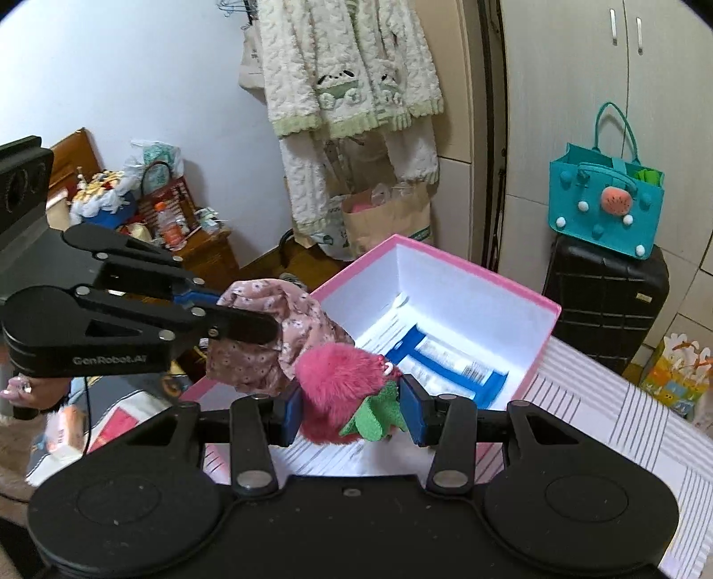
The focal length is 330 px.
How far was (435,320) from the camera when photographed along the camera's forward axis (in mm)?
409

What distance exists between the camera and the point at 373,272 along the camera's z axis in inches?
14.82

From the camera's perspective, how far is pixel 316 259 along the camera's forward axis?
170.2 cm

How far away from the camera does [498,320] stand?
0.33 meters

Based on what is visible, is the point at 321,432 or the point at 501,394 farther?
the point at 501,394

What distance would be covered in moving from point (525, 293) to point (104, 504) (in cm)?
32.5

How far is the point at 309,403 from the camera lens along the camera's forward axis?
0.439ft

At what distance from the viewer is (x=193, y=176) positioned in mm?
1212

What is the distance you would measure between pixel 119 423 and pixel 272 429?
2.579 feet

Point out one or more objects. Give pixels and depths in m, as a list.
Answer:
- fluffy pink strawberry toy (334, 379): 0.136 m
- box (446, 263): 0.342 m
- floral cloth (285, 321): 0.184 m

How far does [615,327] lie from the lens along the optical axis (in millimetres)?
696

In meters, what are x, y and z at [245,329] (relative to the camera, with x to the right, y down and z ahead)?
(-0.056, 0.011, 0.169)

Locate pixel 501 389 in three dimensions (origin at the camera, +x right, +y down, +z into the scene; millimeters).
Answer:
(160, 86, 323)

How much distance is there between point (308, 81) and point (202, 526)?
2.983ft

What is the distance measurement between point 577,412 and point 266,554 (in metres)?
0.37

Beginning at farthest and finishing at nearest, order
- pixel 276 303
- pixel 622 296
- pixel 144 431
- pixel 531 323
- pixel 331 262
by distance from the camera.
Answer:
1. pixel 331 262
2. pixel 622 296
3. pixel 531 323
4. pixel 276 303
5. pixel 144 431

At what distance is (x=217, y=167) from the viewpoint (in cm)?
126.9

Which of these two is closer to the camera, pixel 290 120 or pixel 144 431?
pixel 144 431
